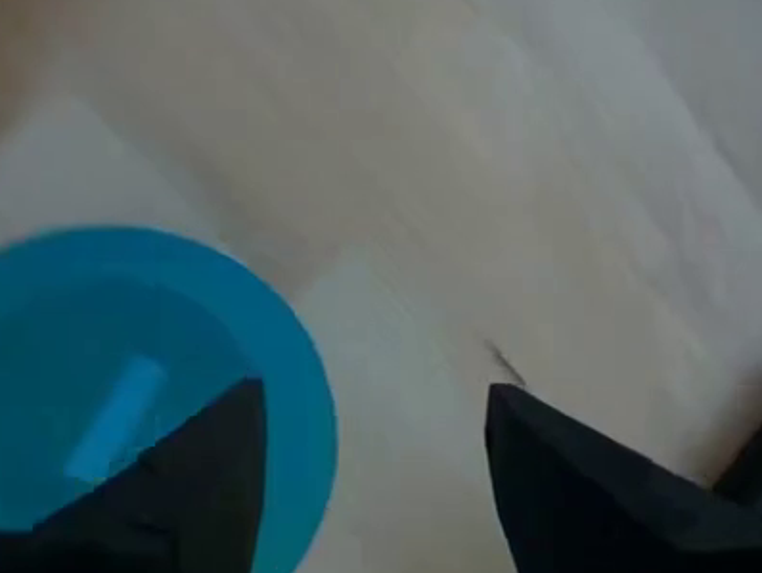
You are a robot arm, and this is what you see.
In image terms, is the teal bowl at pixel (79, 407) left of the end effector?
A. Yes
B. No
A.
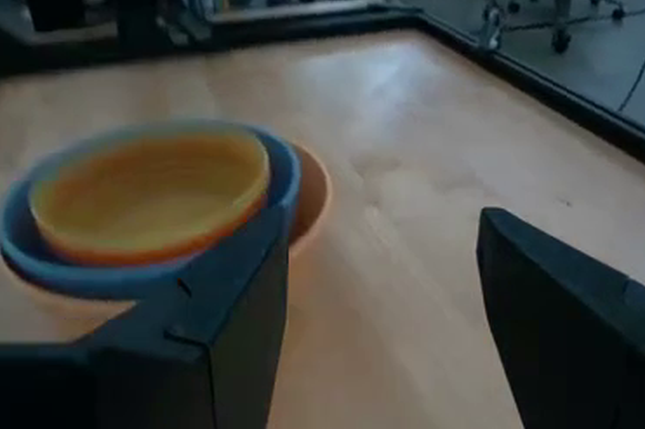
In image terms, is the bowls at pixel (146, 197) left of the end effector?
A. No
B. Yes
B.
